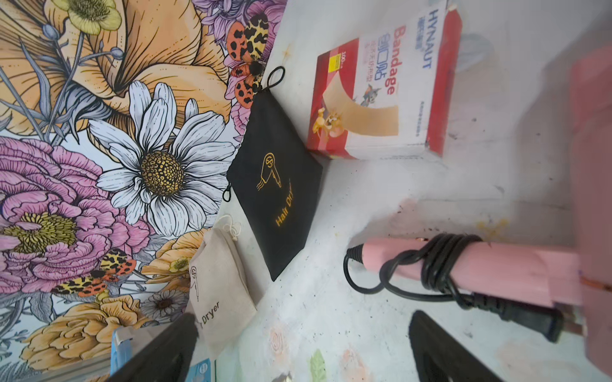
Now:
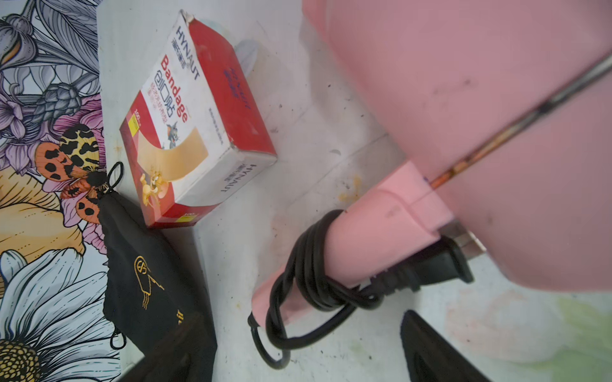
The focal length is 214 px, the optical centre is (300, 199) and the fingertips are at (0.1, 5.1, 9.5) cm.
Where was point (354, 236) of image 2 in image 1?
[489, 266]
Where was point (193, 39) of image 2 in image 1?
[443, 30]
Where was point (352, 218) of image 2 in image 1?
[494, 254]
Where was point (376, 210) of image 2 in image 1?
[523, 264]
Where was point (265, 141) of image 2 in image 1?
[441, 142]
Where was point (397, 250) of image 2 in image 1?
[515, 293]
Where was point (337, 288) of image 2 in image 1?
[450, 283]
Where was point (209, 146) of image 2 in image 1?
[402, 130]
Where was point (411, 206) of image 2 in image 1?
[551, 278]
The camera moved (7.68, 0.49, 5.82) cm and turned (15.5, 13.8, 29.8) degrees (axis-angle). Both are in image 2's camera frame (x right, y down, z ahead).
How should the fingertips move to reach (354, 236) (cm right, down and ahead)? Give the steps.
Same point in image 1: (489, 266)
Lens distortion: small
Without the rotation = (489, 266) rotated by (-15.5, -13.8, -29.8) degrees = (441, 232)
Disparity in x = 441 - 354 = 87 px
Pixels from centre = 441 - 300 = 141 px
Depth = (focal length * move right - pixels from centre * move ahead) / disparity = (214 * 7.68 - 141 * 5.82) / 87 = (1643.52 - 820.62) / 87 = 822.9 / 87 = 9.5 cm
Right of the camera = (x - centre x) * depth / focal length = (354 - 300) * 9.5 / 214 = 2.4 cm
Down from the camera = (y - centre y) * depth / focal length = (236 - 199) * 9.5 / 214 = 1.6 cm
Offset = (right, down, depth) - fingertips = (2.4, 1.6, 9.5) - (0.1, 5.1, 9.5) = (2.3, -3.5, 0.0) cm
Between the fingers? no
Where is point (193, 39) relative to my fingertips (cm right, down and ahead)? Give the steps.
Same point in image 1: (443, 30)
Lens distortion: small
Without the rotation = (443, 30) rotated by (-15.5, -13.8, -29.8) degrees = (299, 91)
Disparity in x = 299 - 193 = 106 px
Pixels from centre = 299 - 300 = -1 px
Depth = (focal length * move right - pixels from centre * move ahead) / disparity = (214 * 7.68 - (-1) * 5.82) / 106 = (1643.52 - (-5.82)) / 106 = 1649.34 / 106 = 15.6 cm
Right of the camera ~ -7.8 cm
Down from the camera ~ -10.9 cm
Offset = (right, down, depth) - fingertips = (-7.8, -10.9, 15.6) - (0.1, 5.1, 9.5) = (-7.9, -16.0, 6.1) cm
Between the fingers? no
